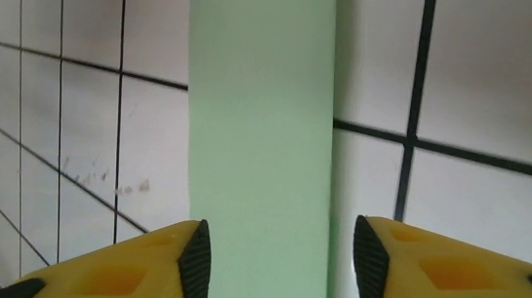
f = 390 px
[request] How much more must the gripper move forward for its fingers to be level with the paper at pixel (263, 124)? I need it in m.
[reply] 0.087
